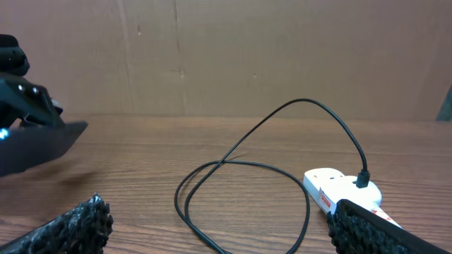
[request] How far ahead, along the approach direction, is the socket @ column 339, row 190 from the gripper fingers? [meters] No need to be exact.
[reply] Still 0.16 meters.
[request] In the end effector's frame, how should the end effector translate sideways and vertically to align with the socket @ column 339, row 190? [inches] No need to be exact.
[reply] Shift 6 inches right and 5 inches down.
